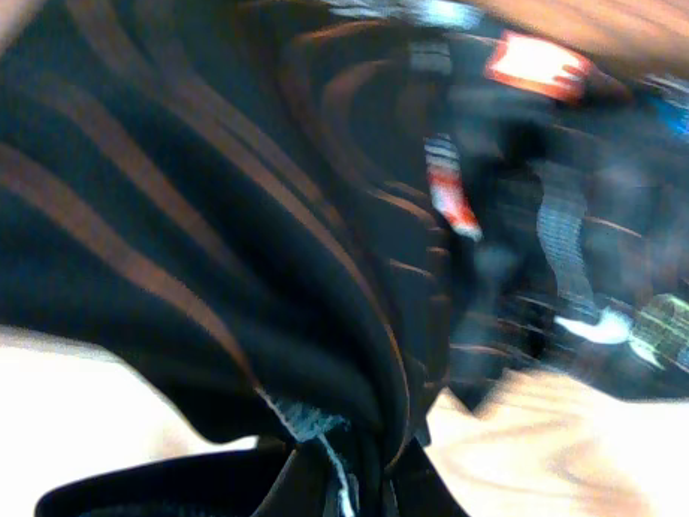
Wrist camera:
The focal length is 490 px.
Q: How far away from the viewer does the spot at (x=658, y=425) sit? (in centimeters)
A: 35.0 cm
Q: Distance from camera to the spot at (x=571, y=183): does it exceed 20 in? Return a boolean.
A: false
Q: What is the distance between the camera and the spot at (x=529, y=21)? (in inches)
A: 7.9 in
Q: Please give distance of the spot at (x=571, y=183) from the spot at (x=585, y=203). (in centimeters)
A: 1.2 cm
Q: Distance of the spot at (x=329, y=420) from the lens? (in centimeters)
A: 8.4 cm
